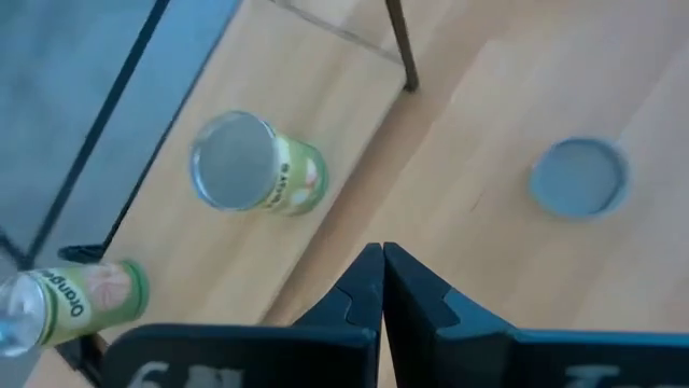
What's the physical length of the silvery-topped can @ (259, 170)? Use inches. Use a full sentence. The longest measurement of the silvery-topped can @ (259, 170) is around 4.4 inches.
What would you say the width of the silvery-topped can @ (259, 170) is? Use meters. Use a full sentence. The width across the silvery-topped can @ (259, 170) works out to 0.060 meters.
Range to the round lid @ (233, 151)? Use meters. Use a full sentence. Looking through the camera, the round lid @ (233, 151) is about 0.249 meters away.
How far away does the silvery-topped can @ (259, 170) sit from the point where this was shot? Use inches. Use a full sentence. The z-distance from the camera to the silvery-topped can @ (259, 170) is 9.5 inches.
